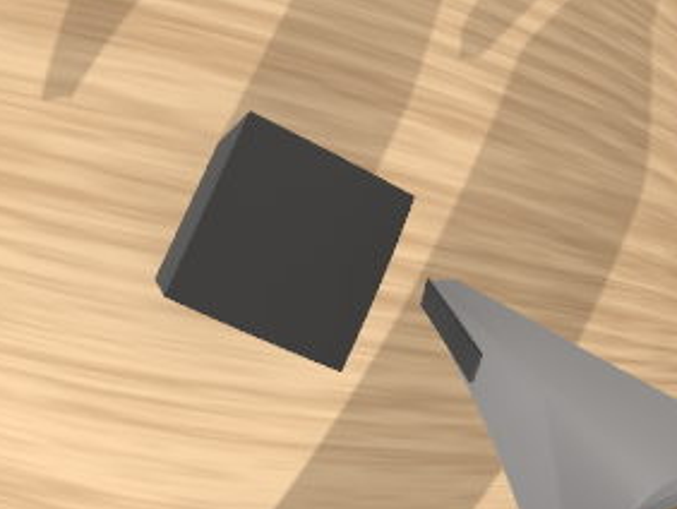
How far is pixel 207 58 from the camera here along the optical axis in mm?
141

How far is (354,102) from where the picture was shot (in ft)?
0.517

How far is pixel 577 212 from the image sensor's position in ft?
0.629

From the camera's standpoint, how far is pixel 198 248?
4.06 inches

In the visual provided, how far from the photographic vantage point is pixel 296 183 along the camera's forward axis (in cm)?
11.0

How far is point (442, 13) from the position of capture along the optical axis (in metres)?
0.169

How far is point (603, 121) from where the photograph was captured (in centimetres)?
19.7

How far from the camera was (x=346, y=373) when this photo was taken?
0.525 ft
